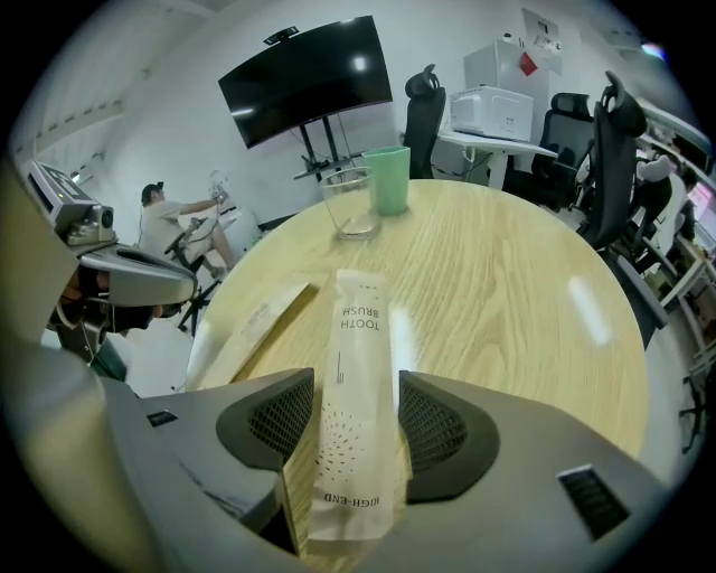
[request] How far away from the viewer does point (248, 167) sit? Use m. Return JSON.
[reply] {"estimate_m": 2.13}
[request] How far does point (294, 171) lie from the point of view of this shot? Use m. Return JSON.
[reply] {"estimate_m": 2.24}
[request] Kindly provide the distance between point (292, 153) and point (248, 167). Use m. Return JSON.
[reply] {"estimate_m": 0.78}
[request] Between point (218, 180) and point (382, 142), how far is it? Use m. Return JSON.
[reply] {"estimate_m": 2.79}
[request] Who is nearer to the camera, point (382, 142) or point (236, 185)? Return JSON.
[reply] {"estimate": "point (382, 142)"}
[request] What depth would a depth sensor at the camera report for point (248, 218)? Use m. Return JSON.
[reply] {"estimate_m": 2.68}
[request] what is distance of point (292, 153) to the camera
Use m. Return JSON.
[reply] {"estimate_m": 2.03}
